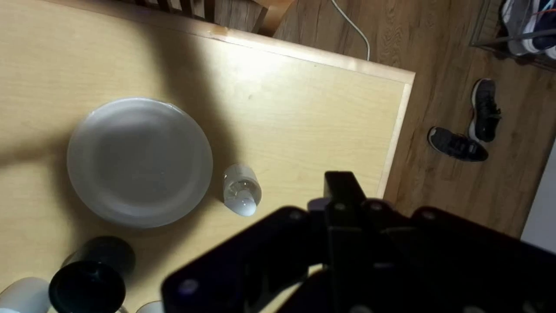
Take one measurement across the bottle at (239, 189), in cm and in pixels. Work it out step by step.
True span ≈ 5.5 cm
Endpoints: (223, 189), (260, 189)
Apparent span = 260 - 223 = 37 px
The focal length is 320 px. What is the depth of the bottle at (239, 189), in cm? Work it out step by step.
Depth = focal length × true span / apparent span = 320 × 5.5 / 37 = 47.6 cm
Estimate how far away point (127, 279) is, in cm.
49.3
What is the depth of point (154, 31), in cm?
49.6
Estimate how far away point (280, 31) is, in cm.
129.5
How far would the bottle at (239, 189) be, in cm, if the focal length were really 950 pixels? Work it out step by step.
Depth = focal length × true span / apparent span = 950 × 5.5 / 37 = 141.2 cm
